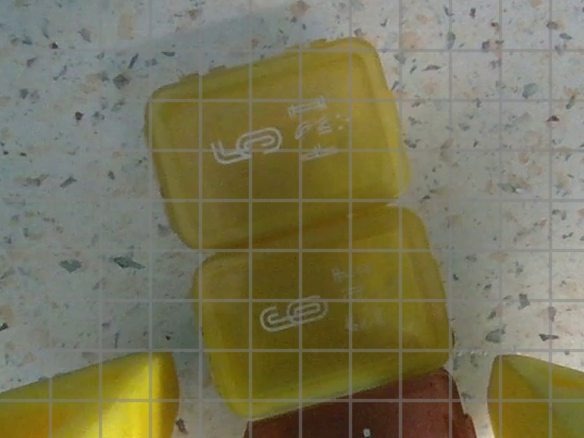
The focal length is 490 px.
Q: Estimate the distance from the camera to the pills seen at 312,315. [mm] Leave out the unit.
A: 82
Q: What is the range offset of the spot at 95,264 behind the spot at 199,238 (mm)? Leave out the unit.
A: 25
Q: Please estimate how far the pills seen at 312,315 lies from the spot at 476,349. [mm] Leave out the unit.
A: 46
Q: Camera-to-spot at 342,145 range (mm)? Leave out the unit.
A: 80
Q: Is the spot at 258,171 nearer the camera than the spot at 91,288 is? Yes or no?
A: Yes
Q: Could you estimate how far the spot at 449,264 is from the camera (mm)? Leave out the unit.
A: 106
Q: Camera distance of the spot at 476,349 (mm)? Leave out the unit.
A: 107
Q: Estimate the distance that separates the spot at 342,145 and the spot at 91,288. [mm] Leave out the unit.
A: 64
